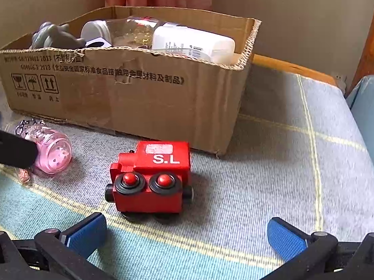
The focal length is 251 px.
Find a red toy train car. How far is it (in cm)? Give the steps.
Position in the image: (151, 176)
Edges: (111, 181), (190, 175)
Apparent size = sqrt((190 - 111)^2 + (181 - 175)^2) = 79 px
Actual size ≈ 4.9 cm
Distance from the camera = focal length * actual size / apparent size = 251 * 4.9 / 79 = 15.6 cm
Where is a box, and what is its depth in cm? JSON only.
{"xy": [129, 87], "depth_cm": 17.5}
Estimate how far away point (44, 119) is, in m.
0.224
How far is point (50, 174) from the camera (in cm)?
17.6
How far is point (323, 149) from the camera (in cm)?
22.3
